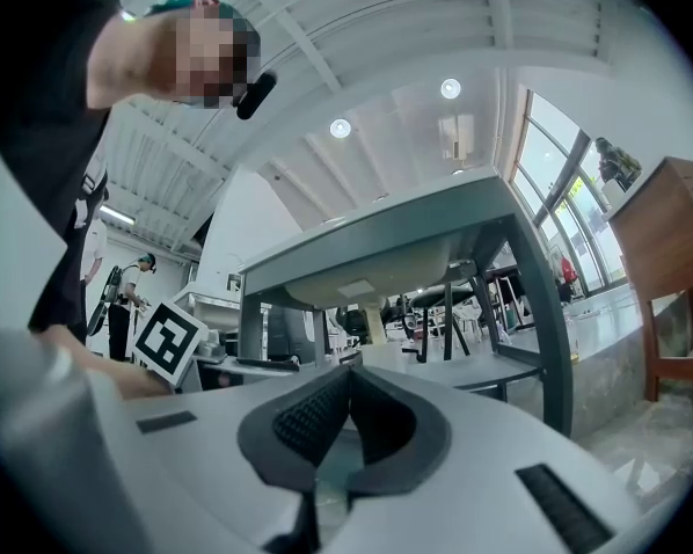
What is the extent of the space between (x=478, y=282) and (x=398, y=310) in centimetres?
85.4

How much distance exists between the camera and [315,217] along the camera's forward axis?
24.054 ft

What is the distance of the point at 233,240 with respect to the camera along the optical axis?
5.890 feet

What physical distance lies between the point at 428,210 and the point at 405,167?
6.46 metres

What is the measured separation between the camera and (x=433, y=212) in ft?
0.86

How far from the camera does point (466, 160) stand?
4.41 metres

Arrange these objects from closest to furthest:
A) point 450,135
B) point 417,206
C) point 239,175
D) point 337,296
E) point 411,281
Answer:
point 417,206 < point 411,281 < point 337,296 < point 239,175 < point 450,135

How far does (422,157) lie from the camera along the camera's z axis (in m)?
4.79

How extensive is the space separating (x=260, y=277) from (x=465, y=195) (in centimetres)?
49.0

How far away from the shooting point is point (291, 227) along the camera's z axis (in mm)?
3858

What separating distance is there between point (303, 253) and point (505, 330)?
7.225 ft

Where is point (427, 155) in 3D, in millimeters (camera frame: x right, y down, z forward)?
(2573, -3970, 4735)

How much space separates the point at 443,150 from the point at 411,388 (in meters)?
6.54

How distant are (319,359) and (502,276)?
227.8cm

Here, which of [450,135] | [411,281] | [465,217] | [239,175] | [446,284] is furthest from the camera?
[450,135]

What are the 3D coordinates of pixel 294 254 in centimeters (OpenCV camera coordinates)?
(-11.9, -5.2, 39.6)

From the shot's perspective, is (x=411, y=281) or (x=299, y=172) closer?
(x=411, y=281)

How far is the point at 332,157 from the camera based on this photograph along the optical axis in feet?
16.42

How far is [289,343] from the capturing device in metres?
1.35

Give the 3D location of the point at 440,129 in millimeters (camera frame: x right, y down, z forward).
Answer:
(2511, -4055, 3572)

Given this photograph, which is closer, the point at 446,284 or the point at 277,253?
the point at 277,253

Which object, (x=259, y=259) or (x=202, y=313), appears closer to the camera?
(x=259, y=259)

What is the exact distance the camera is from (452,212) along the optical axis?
24.7 cm
